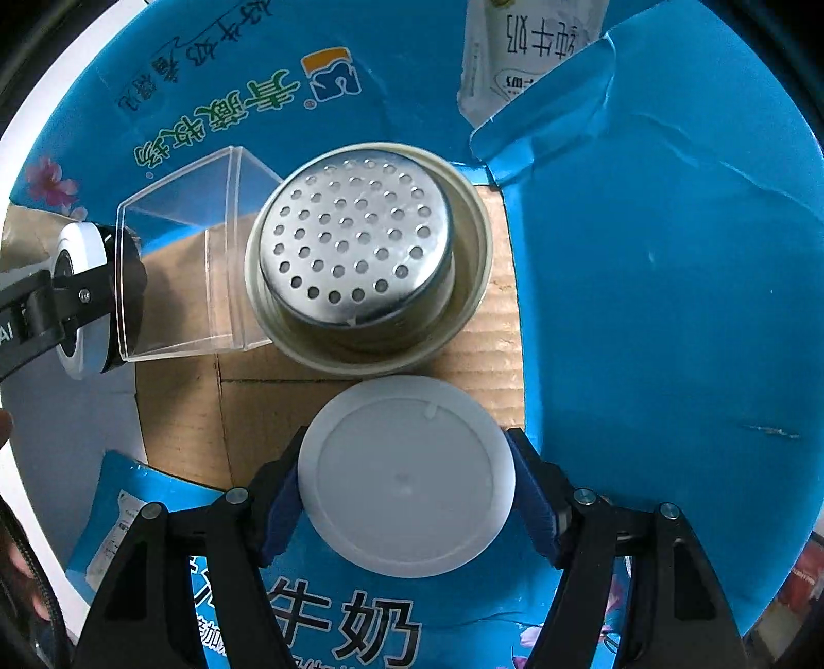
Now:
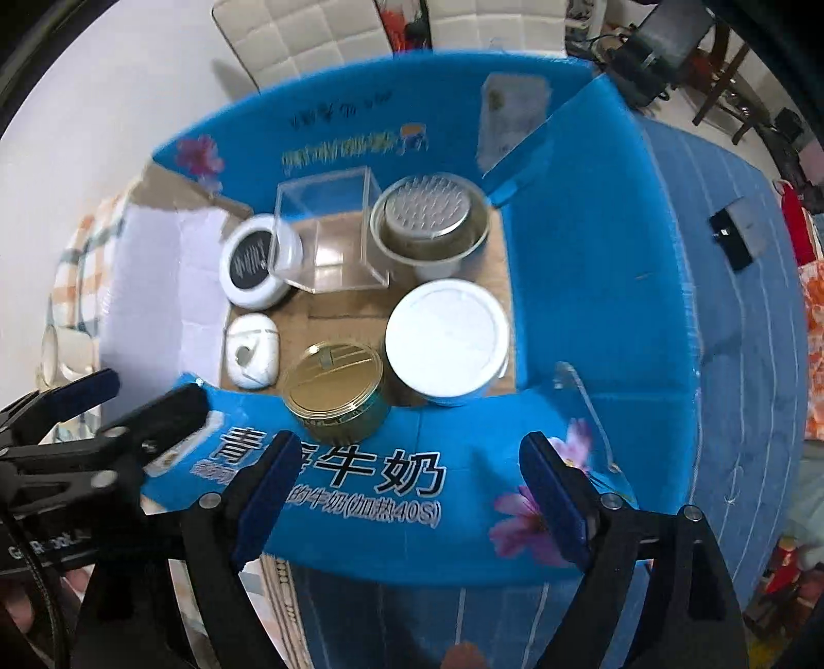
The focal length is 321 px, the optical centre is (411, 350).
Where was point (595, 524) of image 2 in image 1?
on the gripper
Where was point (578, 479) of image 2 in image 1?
on the gripper
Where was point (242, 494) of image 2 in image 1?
on the gripper
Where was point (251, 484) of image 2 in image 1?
on the gripper
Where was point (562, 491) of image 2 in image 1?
on the gripper
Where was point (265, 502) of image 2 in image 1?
on the gripper
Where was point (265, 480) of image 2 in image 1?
on the gripper
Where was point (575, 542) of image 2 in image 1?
on the gripper
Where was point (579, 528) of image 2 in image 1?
on the gripper
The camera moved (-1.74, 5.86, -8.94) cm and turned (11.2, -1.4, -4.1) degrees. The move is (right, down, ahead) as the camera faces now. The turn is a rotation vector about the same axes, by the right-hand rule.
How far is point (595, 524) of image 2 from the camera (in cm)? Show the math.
In image 1: it moves with the camera, so can't triangulate
Depth by eye ≈ 6.5 cm
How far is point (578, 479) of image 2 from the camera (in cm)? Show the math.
In image 1: it moves with the camera, so can't triangulate
Depth by eye ≈ 8.2 cm
